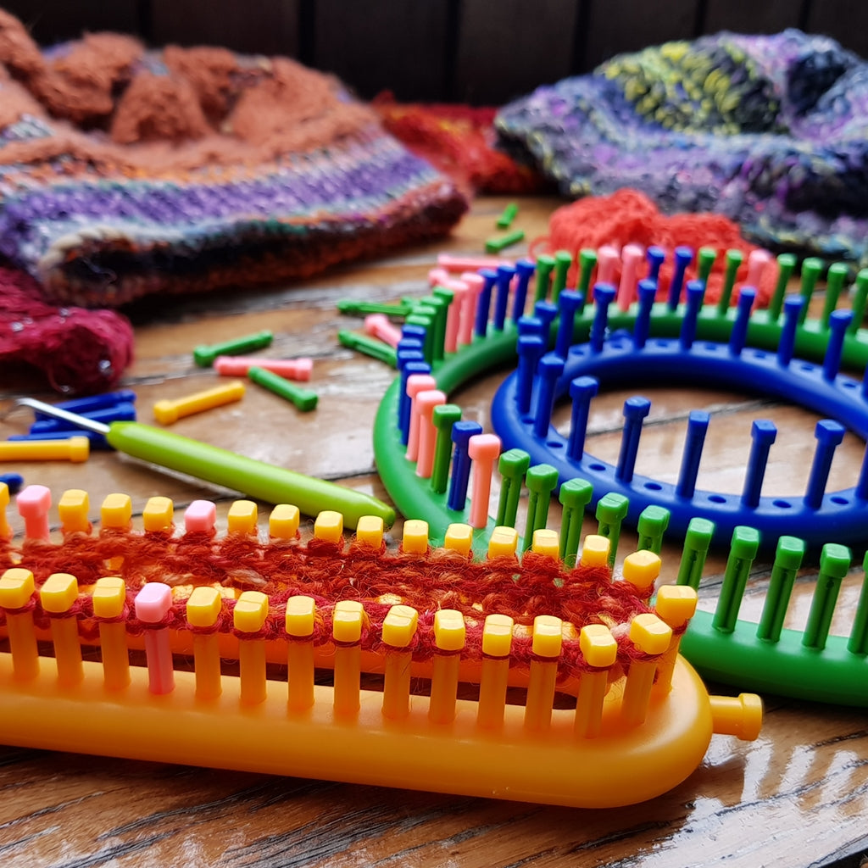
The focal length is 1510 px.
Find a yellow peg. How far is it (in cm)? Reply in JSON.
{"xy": [63, 625], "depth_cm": 33.1}
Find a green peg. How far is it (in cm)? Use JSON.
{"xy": [826, 593], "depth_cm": 35.2}
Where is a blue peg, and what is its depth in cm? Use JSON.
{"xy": [692, 453], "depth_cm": 40.5}
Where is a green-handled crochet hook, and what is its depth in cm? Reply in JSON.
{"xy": [226, 468], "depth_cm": 42.3}
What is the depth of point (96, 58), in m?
0.626
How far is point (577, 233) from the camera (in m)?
0.594
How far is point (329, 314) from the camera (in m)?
0.570
